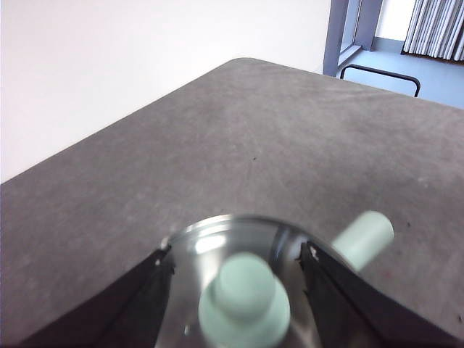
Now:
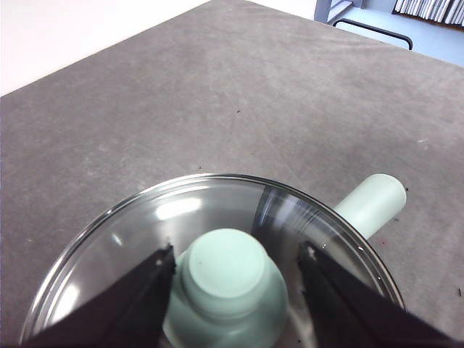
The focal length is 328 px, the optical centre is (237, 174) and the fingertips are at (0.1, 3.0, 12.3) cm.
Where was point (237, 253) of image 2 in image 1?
[253, 272]
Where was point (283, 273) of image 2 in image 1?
[288, 293]
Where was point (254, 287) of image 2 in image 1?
[266, 296]
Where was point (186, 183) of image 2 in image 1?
[211, 224]
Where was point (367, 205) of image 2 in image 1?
[360, 239]
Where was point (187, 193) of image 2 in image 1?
[216, 232]
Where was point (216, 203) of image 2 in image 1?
[238, 239]
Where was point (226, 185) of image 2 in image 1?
[245, 225]
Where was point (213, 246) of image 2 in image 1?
[237, 267]
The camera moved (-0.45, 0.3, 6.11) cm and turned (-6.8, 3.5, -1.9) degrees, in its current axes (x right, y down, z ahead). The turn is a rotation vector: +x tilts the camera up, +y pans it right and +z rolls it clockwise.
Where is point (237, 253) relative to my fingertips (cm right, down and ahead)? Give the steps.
In image 1: (253, 272)
Lens distortion: small
With the camera's turn undone = (253, 272) rotated by (6.8, -3.5, 1.9) degrees = (230, 231)
Shift in y = 231 - 253 = -22 px
Pixels from centre = 231 - 174 = 57 px
Depth = (focal length * move down - pixels from centre * move ahead) / shift = (328 * 0.3 - 57 * 6.11) / (-22) = (98.4 - 348.27) / (-22) = -249.87 / (-22) = 11.4 cm
Right of the camera = (x - centre x) * depth / focal length = (237 - 237) * 11.4 / 328 = 0.0 cm
Down from the camera = (y - centre y) * depth / focal length = (253 - 174) * 11.4 / 328 = 2.7 cm
Offset = (right, down, depth) - fingertips = (0.0, 2.7, 11.4) - (0.1, 3.0, 12.3) = (-0.1, -0.3, -0.9) cm
Between the fingers? yes
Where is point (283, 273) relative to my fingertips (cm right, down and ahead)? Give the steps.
In image 1: (288, 293)
Lens distortion: small
With the camera's turn undone = (288, 293) rotated by (6.8, -3.5, 1.9) degrees = (263, 251)
Shift in y = 251 - 273 = -22 px
Pixels from centre = 251 - 174 = 77 px
Depth = (focal length * move down - pixels from centre * move ahead) / shift = (328 * 0.3 - 77 * 6.11) / (-22) = (98.4 - 470.47) / (-22) = -372.07 / (-22) = 16.9 cm
Right of the camera = (x - centre x) * depth / focal length = (283 - 237) * 16.9 / 328 = 2.4 cm
Down from the camera = (y - centre y) * depth / focal length = (273 - 174) * 16.9 / 328 = 5.1 cm
Offset = (right, down, depth) - fingertips = (2.4, 5.1, 16.9) - (0.1, 3.0, 12.3) = (2.3, 2.1, 4.6) cm
Between the fingers? no
